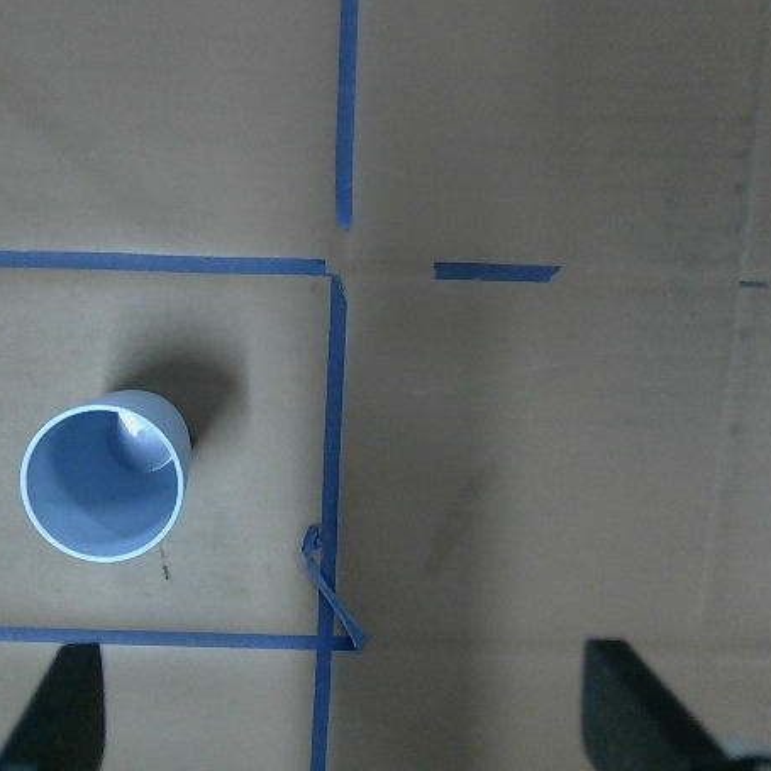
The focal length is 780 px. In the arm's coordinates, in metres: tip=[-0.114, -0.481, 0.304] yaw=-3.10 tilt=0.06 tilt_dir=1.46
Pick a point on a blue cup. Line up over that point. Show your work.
Blue cup: at (105, 465)
Spot straight below the gripper: (311, 378)
Gap right in the image ≈ -0.123 m
Gap up in the image ≈ -0.050 m
Image right, in the arm's axes = (cos(yaw), sin(yaw)) = (cos(-3.10), sin(-3.10)) = (-0.999, -0.042)
Image up, in the arm's axes = (-sin(yaw), cos(yaw)) = (0.042, -0.999)
Move = gap right · image right + gap up · image up = -0.123 · (-0.999, -0.042) + (-0.050) · (0.042, -0.999) = (0.121, 0.055) m
Target = tip + move = (-0.114, -0.481) + (0.121, 0.055) = (0.007, -0.426) m
Distance to move = √(0.121² + 0.055²) = 0.133 m
Lined up before the move (within 0.02 m)? 0.133 ≥ 0.02, so no
